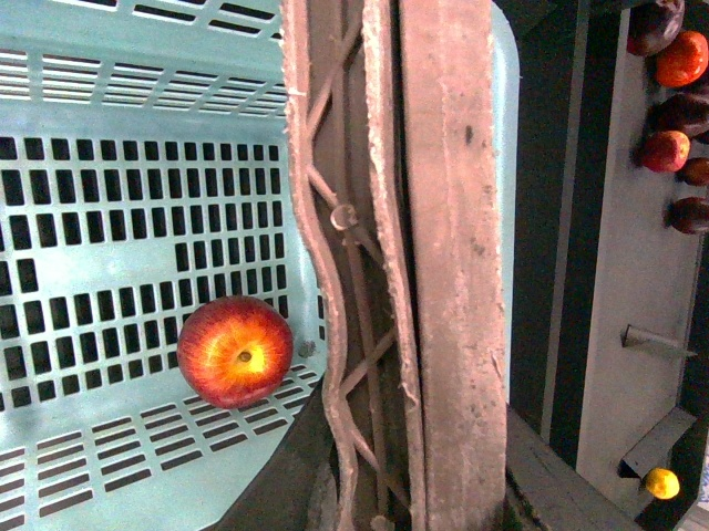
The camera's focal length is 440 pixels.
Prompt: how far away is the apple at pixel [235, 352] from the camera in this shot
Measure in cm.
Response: 30.8 cm.

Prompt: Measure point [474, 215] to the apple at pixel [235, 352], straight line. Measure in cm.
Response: 27.0 cm.

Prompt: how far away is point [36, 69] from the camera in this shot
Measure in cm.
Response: 21.1 cm.

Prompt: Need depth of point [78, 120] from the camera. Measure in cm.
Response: 27.8 cm.

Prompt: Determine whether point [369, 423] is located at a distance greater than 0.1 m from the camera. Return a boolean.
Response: False

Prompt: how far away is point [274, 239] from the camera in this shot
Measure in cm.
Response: 37.5 cm.

